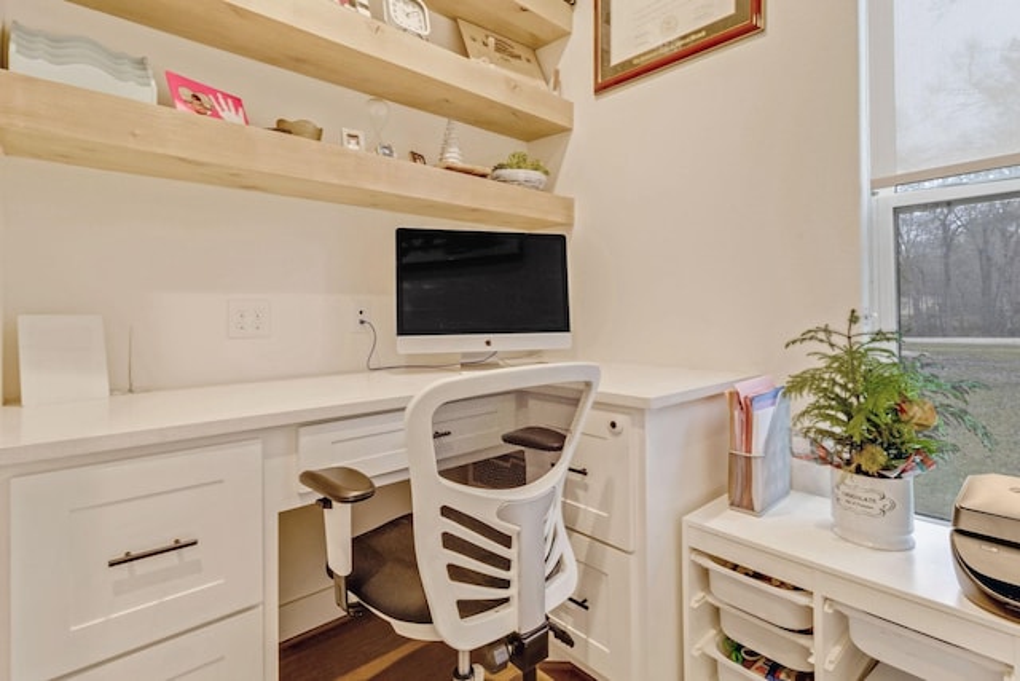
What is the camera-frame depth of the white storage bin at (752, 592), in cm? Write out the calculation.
Edge pixels: (690, 558), (812, 603)
Real size across the line of sight ≈ 31.3 cm
Size in pixels = √((812 - 690)² + (603 - 558)²) = 130 px
Focal length ≈ 500 px
Distance = focal length · real size / size in pixels = 500 · 31.3 / 130 = 120.4 cm
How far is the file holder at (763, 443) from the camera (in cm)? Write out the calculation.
Edge pixels: (761, 394), (758, 514)
Real size across the line of sight ≈ 33.2 cm
Size in pixels = √((761 - 758)² + (514 - 394)²) = 120 px
Distance = focal length · real size / size in pixels = 500 · 33.2 / 120 = 138.3 cm
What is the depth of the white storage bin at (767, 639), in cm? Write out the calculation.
Edge pixels: (710, 597), (812, 671)
Real size across the line of sight ≈ 31.2 cm
Size in pixels = √((812 - 710)² + (671 - 597)²) = 126 px
Distance = focal length · real size / size in pixels = 500 · 31.2 / 126 = 123.8 cm
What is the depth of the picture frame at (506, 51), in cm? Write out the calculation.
Edge pixels: (455, 22), (545, 83)
Real size across the line of sight ≈ 47.7 cm
Size in pixels = √((545 - 455)² + (83 - 22)²) = 109 px
Distance = focal length · real size / size in pixels = 500 · 47.7 / 109 = 218.8 cm
